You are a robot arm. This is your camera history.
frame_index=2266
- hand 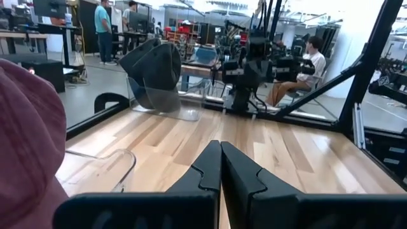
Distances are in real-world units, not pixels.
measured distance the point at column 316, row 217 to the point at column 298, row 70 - 0.59 meters.
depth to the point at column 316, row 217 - 0.04 meters.
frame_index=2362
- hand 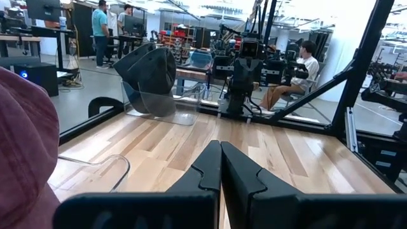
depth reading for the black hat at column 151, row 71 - 0.60 meters.
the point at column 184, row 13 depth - 4.37 meters.
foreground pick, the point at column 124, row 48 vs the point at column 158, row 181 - The point at column 158, row 181.
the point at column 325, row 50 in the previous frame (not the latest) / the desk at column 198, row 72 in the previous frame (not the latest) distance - 3.82 meters.
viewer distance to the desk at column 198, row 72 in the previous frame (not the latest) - 1.85 meters.
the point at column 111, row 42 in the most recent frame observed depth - 4.83 meters.
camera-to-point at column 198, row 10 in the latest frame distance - 4.21 meters.
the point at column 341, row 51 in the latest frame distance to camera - 4.30 meters.
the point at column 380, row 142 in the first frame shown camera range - 0.71 meters.
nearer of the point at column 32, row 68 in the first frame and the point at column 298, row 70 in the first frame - The point at column 298, row 70 in the first frame.
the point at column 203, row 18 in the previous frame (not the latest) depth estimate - 4.44 meters.
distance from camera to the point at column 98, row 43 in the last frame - 4.63 meters.
